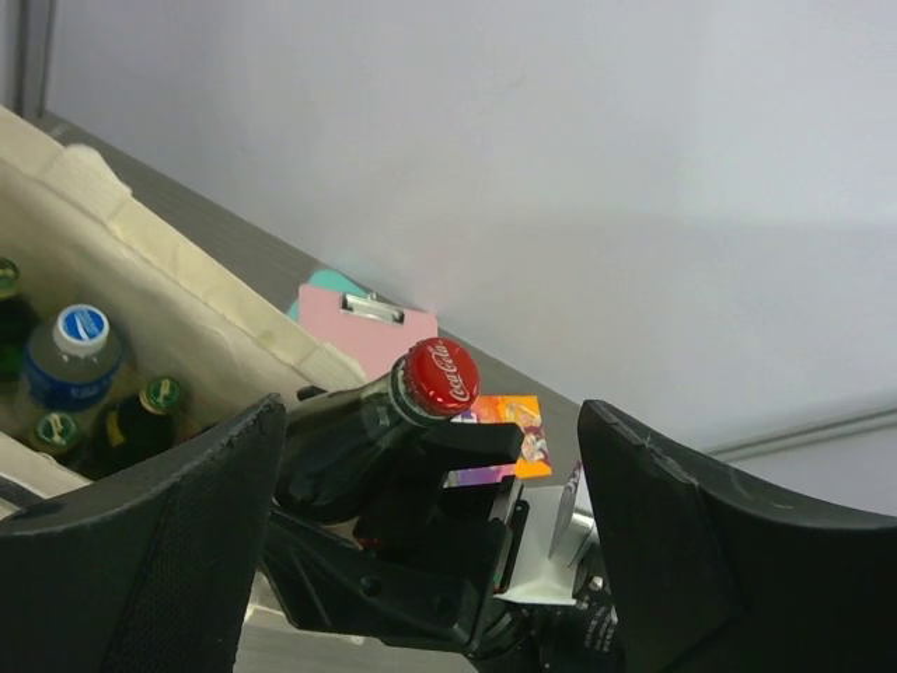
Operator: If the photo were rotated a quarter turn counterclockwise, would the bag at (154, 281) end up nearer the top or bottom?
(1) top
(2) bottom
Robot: (2) bottom
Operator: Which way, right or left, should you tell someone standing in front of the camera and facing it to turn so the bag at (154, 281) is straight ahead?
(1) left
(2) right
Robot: (2) right
